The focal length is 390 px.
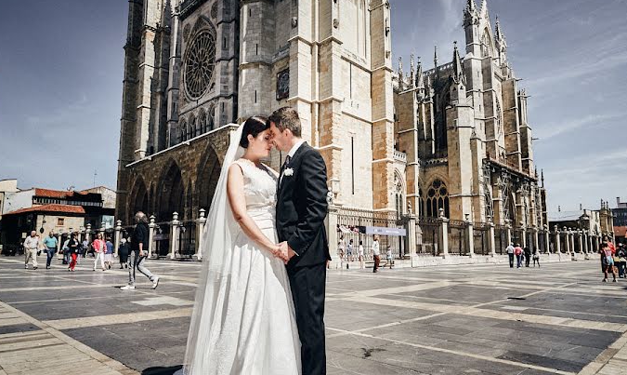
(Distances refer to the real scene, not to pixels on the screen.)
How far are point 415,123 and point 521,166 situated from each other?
49.6 feet

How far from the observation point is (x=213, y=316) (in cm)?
233

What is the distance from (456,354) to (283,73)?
73.8ft

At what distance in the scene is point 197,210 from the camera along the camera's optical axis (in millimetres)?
25839

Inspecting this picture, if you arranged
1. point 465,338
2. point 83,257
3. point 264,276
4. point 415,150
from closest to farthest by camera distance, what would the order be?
point 264,276
point 465,338
point 415,150
point 83,257

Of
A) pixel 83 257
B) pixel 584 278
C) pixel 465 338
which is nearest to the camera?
pixel 465 338

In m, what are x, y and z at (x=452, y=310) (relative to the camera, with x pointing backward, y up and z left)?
(-5.44, -1.79, -2.04)

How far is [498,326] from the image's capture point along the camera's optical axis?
14.2 ft

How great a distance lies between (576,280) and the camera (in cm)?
1081

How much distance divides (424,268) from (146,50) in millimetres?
31077

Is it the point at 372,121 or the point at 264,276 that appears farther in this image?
the point at 372,121

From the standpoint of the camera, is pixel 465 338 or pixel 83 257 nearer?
pixel 465 338

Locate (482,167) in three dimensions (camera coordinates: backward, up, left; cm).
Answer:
(-2792, 146, -1270)

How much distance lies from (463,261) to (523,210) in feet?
51.8

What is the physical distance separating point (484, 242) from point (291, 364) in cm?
2630

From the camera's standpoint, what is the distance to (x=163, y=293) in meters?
7.64

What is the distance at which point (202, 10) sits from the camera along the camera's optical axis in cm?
3087

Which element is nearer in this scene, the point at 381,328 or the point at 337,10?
the point at 381,328

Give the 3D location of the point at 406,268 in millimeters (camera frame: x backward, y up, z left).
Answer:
(-17744, -3801, -4395)

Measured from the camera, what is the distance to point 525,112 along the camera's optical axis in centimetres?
3760

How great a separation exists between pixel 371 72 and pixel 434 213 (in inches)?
472

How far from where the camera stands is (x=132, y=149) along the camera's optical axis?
37.5 m

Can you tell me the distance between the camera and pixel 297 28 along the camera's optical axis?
71.8ft
